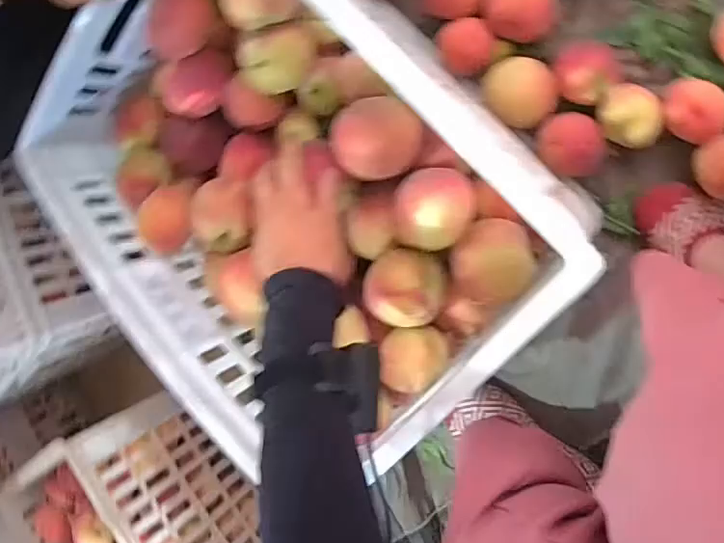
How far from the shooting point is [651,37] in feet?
1.790

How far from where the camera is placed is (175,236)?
2.081ft

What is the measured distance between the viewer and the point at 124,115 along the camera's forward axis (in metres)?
0.611

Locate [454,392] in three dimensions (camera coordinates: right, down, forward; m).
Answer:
(0.064, 0.085, 0.410)

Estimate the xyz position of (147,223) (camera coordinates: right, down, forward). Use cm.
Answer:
(-23.8, -5.0, 61.9)

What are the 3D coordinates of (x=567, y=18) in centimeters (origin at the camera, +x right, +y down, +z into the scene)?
(21.6, -28.2, 58.3)

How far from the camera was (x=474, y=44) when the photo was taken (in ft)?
1.926

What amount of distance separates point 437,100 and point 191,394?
0.327 m

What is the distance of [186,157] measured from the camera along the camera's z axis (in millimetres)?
612

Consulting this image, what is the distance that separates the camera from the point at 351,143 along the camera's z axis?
1.560 ft

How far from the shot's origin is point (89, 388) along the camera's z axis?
1016 millimetres

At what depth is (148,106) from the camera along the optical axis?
604 millimetres

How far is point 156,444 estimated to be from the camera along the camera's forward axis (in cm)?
76.9
